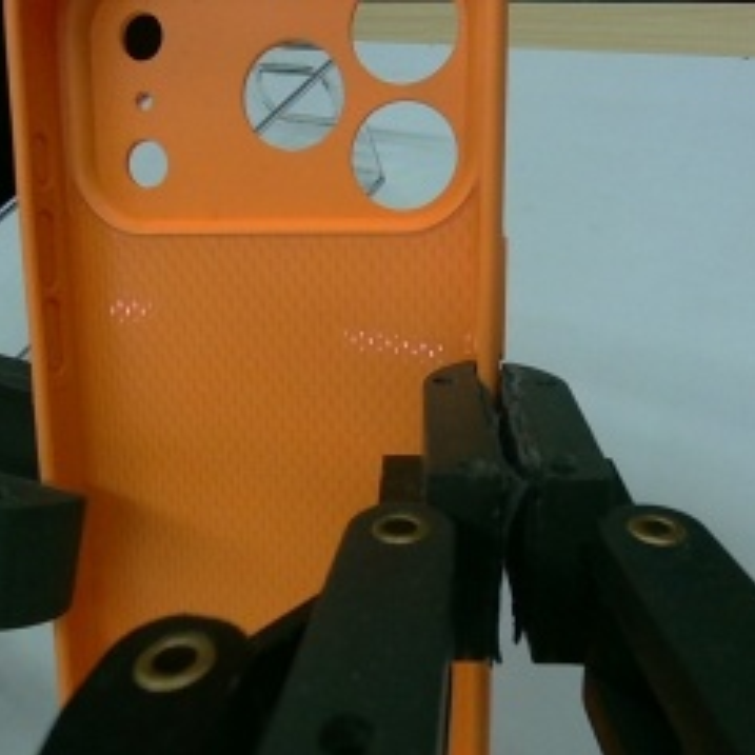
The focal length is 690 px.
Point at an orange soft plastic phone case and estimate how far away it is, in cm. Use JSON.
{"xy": [257, 295], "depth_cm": 9.9}
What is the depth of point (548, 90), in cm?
38.5
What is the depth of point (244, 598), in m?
0.107
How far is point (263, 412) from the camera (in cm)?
10.1
